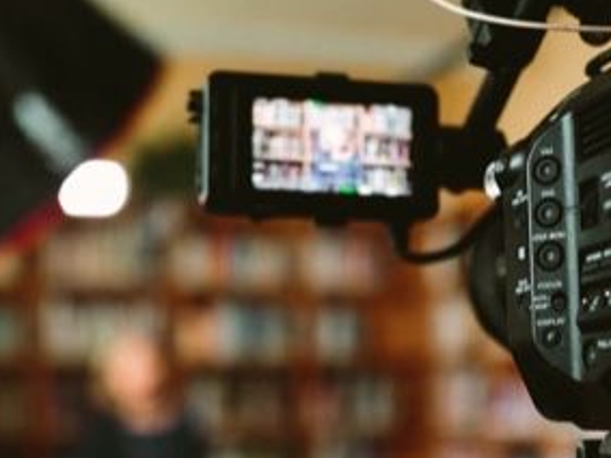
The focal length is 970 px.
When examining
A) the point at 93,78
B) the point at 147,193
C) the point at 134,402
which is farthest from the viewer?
the point at 147,193

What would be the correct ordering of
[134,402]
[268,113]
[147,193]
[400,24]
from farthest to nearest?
[147,193] > [134,402] > [400,24] > [268,113]

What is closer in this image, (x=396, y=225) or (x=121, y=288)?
(x=396, y=225)

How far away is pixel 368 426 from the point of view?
15.7ft

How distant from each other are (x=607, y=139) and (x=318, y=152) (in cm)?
26

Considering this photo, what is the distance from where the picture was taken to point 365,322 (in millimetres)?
4879

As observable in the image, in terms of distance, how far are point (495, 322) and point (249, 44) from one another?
4002 millimetres

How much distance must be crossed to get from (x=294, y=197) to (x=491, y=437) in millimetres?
3895

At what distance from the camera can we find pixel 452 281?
466 cm

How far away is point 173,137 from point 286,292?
1.02 m

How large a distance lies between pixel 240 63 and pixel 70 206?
350 cm

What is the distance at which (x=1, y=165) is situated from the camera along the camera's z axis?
1.15 metres

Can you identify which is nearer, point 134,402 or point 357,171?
point 357,171

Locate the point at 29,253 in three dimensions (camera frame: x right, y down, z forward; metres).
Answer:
(-1.26, 0.11, 4.45)

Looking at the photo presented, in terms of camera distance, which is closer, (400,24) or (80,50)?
(80,50)

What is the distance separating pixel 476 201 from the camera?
2.71 feet

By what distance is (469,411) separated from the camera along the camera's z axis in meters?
4.60

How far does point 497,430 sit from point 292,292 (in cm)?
118

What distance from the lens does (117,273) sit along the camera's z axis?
455 cm

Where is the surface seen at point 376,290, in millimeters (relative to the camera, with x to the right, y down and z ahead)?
(363, 313, 4892)

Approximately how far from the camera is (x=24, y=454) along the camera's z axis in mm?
4393

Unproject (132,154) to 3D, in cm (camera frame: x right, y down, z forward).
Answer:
(-72, -31, 408)

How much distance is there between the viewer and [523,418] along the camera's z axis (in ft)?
13.6
